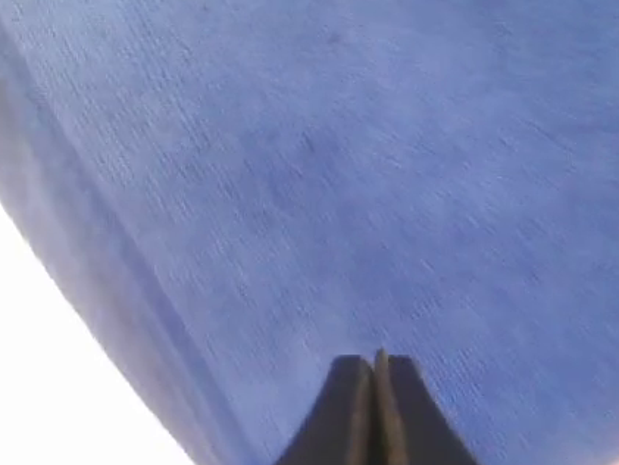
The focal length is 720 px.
<question>Depth reading at the towel at (453, 116)? Round it. Say it as you would aloud.</question>
<answer>fifteen centimetres</answer>
<question>Camera distance of the surface at (387, 142)? Round it. Say it as you would aloud.</question>
<answer>fifteen centimetres</answer>
<question>In this picture, how far from the camera is the surface at (553, 199)? Round it. Say it as you would aloud.</question>
<answer>sixteen centimetres</answer>
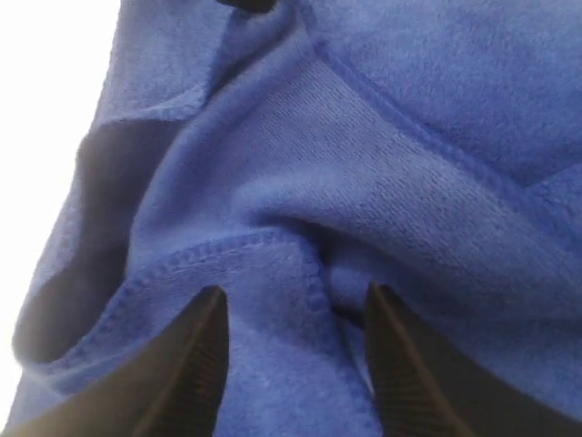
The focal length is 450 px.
<question>Depth reading at the surface at (195, 358)? Round it. Say it as you would aloud.</question>
<answer>nine centimetres</answer>
<question>Camera distance of the surface at (200, 336)? Round it. Say it as you would aloud.</question>
<answer>nine centimetres</answer>
<question>In this picture, how far from the camera is the surface at (396, 216)? Round it. Say it as you would aloud.</question>
<answer>twelve centimetres</answer>
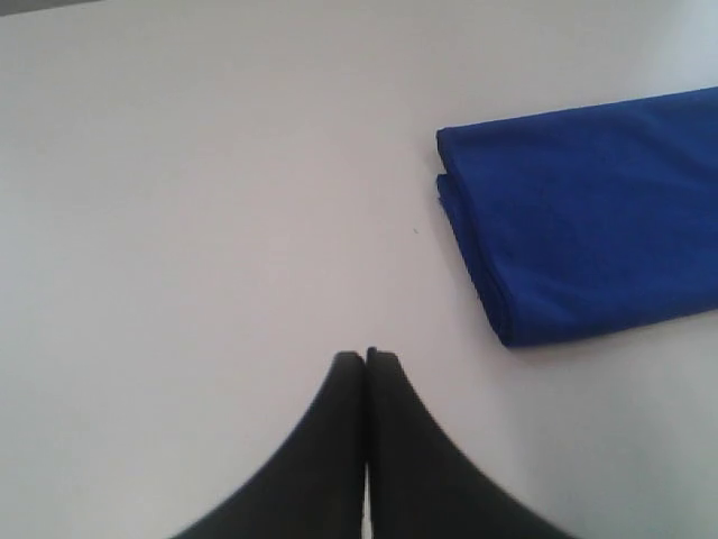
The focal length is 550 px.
<question>Depth reading at the blue towel at (589, 225)? Round it. Say it as you would aloud.</question>
<answer>forty-one centimetres</answer>
<question>Camera distance of the surface at (424, 412)? Round it. Say it as you would aloud.</question>
<answer>nine centimetres</answer>
<question>In this picture, how far from the camera is the surface at (206, 76)? Round it. Say it as you would aloud.</question>
<answer>fifty-four centimetres</answer>
